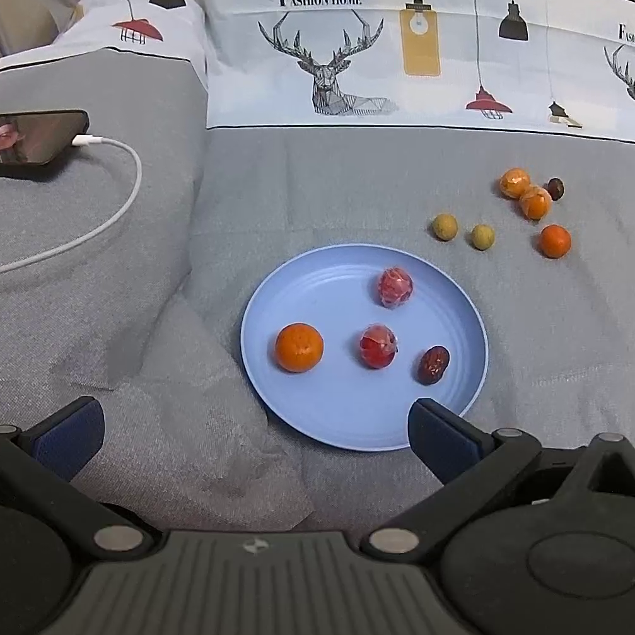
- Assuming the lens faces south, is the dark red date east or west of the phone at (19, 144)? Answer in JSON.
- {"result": "west"}
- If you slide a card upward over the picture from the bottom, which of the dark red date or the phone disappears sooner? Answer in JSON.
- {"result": "the dark red date"}
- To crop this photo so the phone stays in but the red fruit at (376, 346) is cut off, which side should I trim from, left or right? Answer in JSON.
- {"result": "right"}
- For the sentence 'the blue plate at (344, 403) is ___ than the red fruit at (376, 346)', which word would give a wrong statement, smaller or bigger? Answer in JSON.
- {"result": "smaller"}
